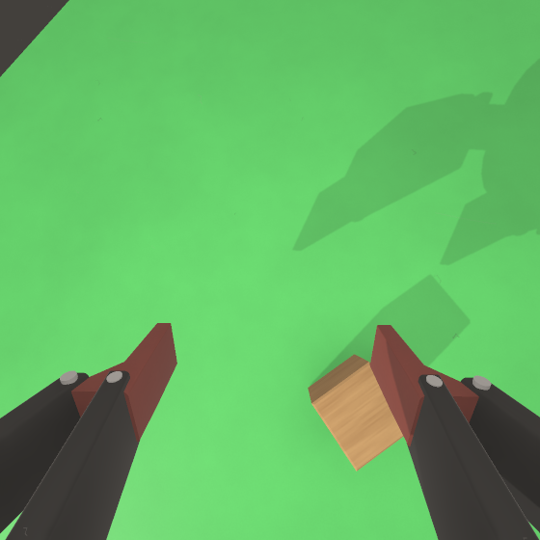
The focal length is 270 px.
Between the block near <355, 411> and the spot at <7, 218>, the distance is 27.5 centimetres.
In camera coordinates, the block near <355, 411> has a depth of 13.1 centimetres.
The spot at <204, 19> and the spot at <483, 176> differ in depth, and the closer of them is the spot at <483, 176>.
The segment joining the spot at <220, 11> and the spot at <246, 71> has a length of 6.7 centimetres.
